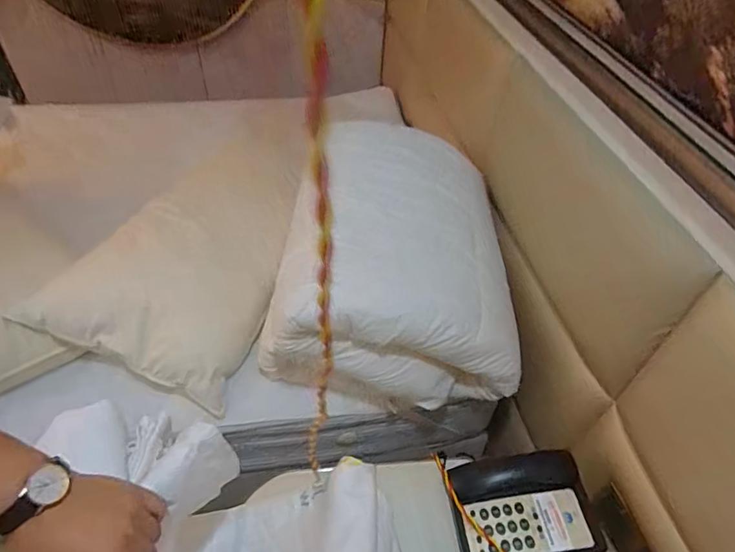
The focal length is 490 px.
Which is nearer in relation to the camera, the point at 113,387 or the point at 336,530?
the point at 336,530

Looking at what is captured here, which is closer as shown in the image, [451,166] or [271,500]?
[271,500]

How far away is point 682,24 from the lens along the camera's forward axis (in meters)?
0.625

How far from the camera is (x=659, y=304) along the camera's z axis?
3.384 ft

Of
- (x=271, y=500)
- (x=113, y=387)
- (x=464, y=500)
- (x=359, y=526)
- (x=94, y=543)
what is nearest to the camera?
(x=94, y=543)

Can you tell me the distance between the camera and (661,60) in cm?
66.6

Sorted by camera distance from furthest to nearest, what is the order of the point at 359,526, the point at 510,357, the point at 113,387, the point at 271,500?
the point at 113,387 > the point at 510,357 > the point at 271,500 > the point at 359,526

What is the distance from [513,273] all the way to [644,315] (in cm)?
30.6

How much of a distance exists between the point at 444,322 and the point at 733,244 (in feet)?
1.914

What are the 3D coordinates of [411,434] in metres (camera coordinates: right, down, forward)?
(0.100, 0.365, 1.117)

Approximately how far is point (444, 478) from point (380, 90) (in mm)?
1807

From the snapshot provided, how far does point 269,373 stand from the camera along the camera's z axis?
98.0 cm

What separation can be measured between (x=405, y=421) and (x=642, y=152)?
77.9 cm

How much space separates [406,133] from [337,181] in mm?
255

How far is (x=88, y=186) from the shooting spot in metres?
1.526

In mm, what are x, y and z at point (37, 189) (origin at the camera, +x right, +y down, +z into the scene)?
(-1007, -263, 1480)

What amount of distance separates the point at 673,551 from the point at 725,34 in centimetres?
72.7

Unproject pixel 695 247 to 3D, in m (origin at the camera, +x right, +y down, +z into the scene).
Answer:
(0.657, -0.058, 0.971)

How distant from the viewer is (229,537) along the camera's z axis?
659mm

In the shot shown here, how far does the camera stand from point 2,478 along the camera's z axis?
0.378 m

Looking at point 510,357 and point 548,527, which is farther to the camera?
point 510,357

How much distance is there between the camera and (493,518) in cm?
76.0

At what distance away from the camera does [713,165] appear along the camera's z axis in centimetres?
58.8
